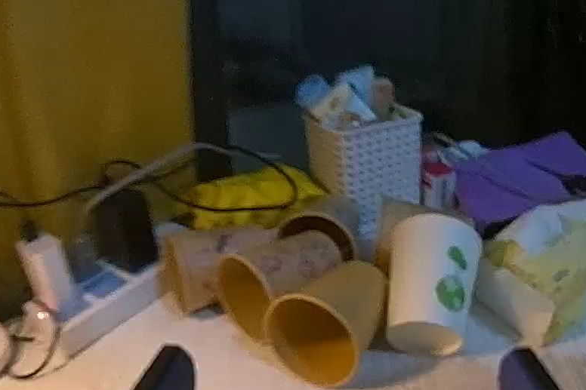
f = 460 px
<question>Looking at the gripper camera image, is the white paper cup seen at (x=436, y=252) narrower than 12 cm?</question>
<answer>Yes</answer>
<question>Without touching the camera, which way should the white paper cup be moved sideways so that it's centred horizontally in the frame?</question>
<answer>left</answer>
